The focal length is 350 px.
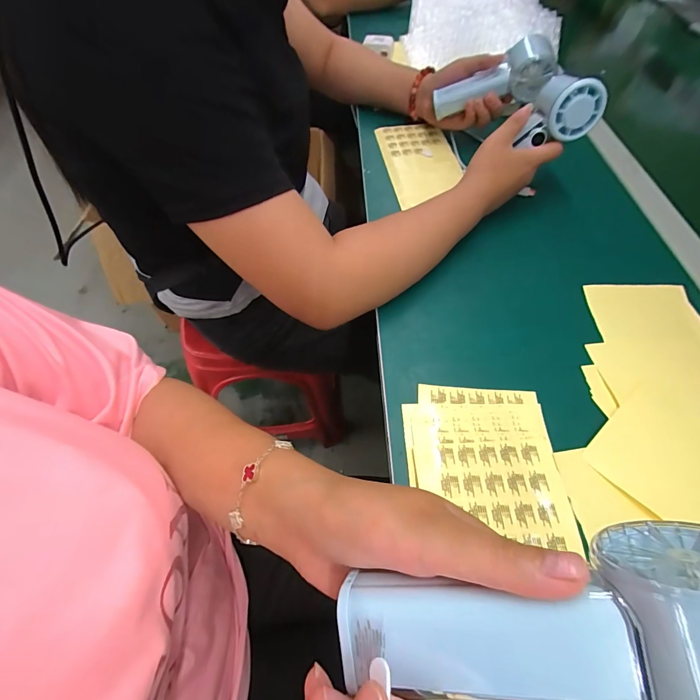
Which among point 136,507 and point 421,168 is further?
point 421,168

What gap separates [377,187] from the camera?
503mm

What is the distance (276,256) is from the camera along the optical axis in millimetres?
302

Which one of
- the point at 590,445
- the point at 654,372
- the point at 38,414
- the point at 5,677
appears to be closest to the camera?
the point at 5,677

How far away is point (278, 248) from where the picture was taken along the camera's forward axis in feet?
0.981

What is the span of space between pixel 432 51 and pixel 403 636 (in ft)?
2.593

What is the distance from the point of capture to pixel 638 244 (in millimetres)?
397

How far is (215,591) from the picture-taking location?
30.8 cm

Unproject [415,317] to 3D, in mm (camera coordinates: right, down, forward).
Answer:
(68, -34, 366)

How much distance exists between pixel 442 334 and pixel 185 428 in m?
0.247

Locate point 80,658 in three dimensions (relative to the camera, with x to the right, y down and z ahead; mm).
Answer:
(-112, 129, 151)

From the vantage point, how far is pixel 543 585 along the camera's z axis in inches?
4.68

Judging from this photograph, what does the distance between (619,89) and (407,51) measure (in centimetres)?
90.7

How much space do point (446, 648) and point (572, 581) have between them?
0.051 m

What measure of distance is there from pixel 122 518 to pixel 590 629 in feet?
0.675

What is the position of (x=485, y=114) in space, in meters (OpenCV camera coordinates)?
(0.190, -0.331, 0.493)

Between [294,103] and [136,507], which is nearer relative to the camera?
[136,507]

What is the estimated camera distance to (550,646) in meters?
0.120

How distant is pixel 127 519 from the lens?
0.183 meters

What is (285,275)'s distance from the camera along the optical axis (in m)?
0.312

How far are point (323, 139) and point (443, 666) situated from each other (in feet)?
4.397

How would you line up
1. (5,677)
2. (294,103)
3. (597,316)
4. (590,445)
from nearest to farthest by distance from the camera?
(5,677) < (590,445) < (597,316) < (294,103)
